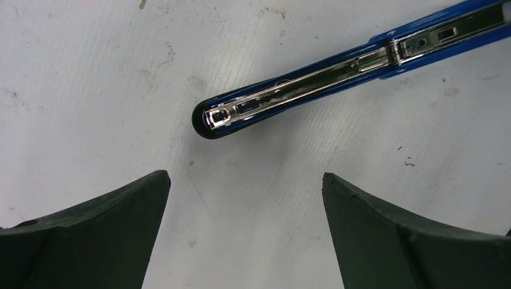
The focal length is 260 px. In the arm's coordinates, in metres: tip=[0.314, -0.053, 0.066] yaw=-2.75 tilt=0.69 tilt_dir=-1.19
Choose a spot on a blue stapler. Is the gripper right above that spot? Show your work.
Blue stapler: at (469, 25)
Where the gripper would land: (247, 154)
Offset right in the image ≈ 0.146 m
Offset up in the image ≈ 0.092 m
Image right, in the arm's axes = (cos(yaw), sin(yaw)) = (cos(-2.75), sin(-2.75)) = (-0.924, -0.382)
Image up, in the arm's axes = (-sin(yaw), cos(yaw)) = (0.382, -0.924)
Move = offset right · image right + offset up · image up = 0.146 · (-0.924, -0.382) + 0.092 · (0.382, -0.924) = (-0.100, -0.141) m
Target = tip + move = (0.314, -0.053) + (-0.100, -0.141) = (0.214, -0.194) m
Distance to move = √((-0.100)² + (-0.141)²) = 0.173 m
Lined up (within 0.02 m)? 0.173 ≥ 0.02, so no
